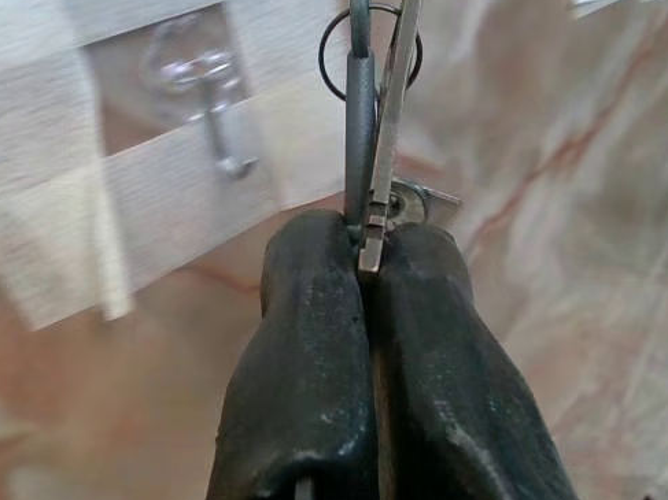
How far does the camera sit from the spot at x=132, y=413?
5.8in

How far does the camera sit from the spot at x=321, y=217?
3.9in

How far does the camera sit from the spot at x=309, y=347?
2.5in

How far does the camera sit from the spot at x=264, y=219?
6.0in

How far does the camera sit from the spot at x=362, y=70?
4.1in

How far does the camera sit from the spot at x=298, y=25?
5.4in

